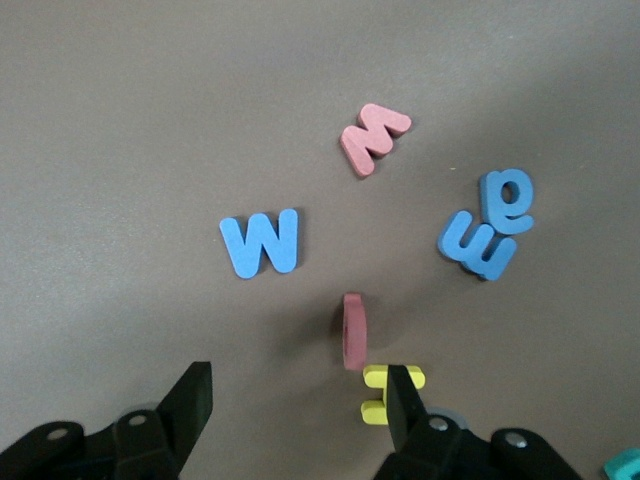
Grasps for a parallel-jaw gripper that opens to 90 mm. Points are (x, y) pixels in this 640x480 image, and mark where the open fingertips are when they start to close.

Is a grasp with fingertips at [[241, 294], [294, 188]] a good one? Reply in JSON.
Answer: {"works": true}

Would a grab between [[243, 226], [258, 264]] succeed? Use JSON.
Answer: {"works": false, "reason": "too_narrow"}

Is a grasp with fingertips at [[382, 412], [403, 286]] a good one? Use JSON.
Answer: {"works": false, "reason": "misses"}

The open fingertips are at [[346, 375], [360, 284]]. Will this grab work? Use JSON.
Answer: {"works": true}

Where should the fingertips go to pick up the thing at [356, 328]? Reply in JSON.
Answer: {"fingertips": [[322, 330], [381, 330]]}

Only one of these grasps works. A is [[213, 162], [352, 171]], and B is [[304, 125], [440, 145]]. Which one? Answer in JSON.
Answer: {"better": "B", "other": "finger_hits_object"}

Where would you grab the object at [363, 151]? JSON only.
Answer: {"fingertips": [[334, 107], [405, 166]]}

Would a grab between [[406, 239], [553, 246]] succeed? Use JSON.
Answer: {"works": true}

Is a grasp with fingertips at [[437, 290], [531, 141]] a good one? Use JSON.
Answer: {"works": true}

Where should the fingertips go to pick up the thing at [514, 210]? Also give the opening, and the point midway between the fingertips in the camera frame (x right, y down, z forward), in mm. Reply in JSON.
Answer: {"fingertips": [[444, 292], [533, 145]], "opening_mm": 88, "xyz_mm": [86, -13, 200]}

